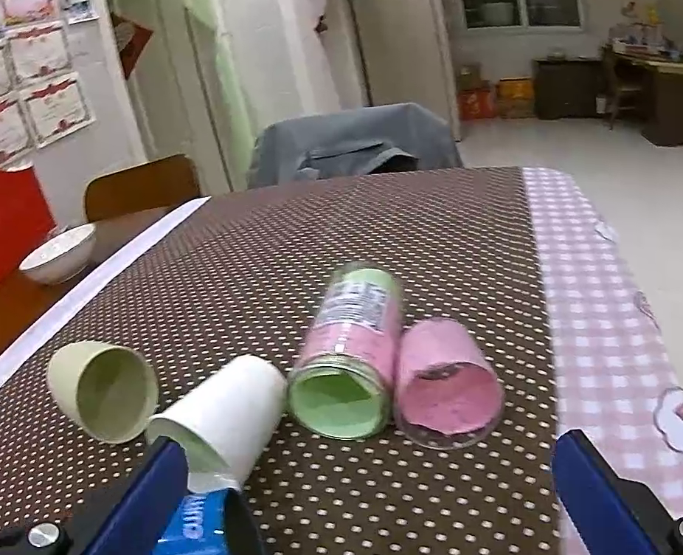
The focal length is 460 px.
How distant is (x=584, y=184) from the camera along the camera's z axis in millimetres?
2496

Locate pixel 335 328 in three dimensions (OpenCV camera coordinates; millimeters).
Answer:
(-4, 33, 296)

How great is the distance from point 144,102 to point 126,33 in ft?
1.453

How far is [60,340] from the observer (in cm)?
51.3

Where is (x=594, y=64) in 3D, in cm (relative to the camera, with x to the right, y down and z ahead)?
(249.4, -220.4, 371.5)

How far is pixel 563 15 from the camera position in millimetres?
3875

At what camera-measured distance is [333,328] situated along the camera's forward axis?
297 millimetres

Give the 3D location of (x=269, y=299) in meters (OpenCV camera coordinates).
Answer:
(-0.077, 0.023, 0.487)

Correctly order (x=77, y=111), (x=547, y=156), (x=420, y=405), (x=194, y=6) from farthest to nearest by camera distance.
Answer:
(x=547, y=156)
(x=194, y=6)
(x=77, y=111)
(x=420, y=405)

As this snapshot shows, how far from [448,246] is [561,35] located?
487.0cm

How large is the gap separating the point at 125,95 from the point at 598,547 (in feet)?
6.296

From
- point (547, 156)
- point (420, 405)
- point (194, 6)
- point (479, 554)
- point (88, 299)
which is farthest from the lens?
point (547, 156)

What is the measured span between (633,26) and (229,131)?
4.270 meters

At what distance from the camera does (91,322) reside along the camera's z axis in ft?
1.765

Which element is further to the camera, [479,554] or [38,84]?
[38,84]

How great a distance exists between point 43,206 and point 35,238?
0.091 m

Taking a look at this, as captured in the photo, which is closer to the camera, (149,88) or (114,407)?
(114,407)

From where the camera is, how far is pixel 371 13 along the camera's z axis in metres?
3.408

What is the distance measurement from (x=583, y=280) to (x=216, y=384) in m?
0.341

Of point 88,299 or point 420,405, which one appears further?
point 88,299

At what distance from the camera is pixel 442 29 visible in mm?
3330

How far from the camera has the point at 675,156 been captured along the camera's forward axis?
2.736 meters

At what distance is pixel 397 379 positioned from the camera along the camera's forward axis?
0.276m
